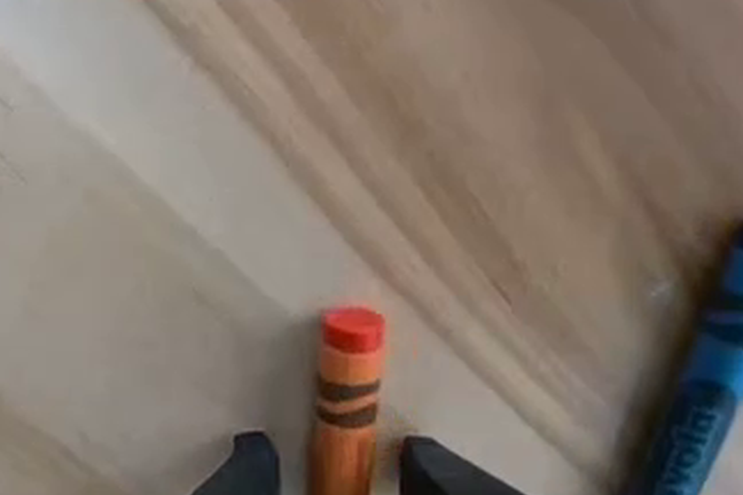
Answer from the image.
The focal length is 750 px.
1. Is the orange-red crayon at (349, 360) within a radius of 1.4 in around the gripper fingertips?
Yep.
